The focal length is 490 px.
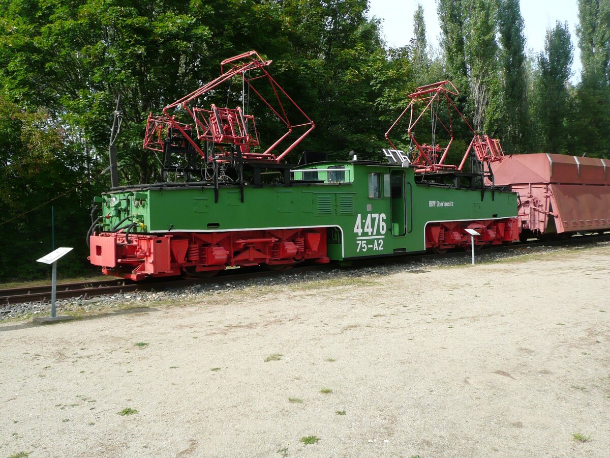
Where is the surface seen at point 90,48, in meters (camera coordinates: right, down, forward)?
(-6.64, -5.57, 15.29)

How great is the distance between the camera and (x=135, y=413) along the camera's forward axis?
4.05 meters

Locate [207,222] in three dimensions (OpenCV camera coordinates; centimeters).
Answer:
(-196, -13, 995)

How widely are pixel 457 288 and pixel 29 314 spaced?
24.9ft

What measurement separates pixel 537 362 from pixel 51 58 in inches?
639

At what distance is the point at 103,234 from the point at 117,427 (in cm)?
743

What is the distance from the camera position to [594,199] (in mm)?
19422

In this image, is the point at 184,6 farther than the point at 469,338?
Yes

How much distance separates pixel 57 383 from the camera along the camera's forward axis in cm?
477

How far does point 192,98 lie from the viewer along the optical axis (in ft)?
37.8

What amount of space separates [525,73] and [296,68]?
931 inches

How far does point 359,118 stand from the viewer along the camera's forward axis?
22641mm

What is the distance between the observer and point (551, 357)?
530 cm

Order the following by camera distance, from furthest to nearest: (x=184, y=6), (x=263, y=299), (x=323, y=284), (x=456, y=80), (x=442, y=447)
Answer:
1. (x=456, y=80)
2. (x=184, y=6)
3. (x=323, y=284)
4. (x=263, y=299)
5. (x=442, y=447)

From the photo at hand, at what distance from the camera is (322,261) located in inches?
480

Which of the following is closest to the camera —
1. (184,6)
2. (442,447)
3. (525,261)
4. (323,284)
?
(442,447)

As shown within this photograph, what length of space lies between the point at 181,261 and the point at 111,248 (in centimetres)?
134

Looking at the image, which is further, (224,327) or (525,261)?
(525,261)

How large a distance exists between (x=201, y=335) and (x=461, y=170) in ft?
39.9

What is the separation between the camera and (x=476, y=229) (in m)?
16.3

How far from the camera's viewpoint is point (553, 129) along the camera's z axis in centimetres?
3691

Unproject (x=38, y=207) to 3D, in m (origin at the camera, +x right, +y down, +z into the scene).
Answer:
(-8.11, -0.64, 15.04)

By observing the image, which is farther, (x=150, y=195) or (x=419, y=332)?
(x=150, y=195)
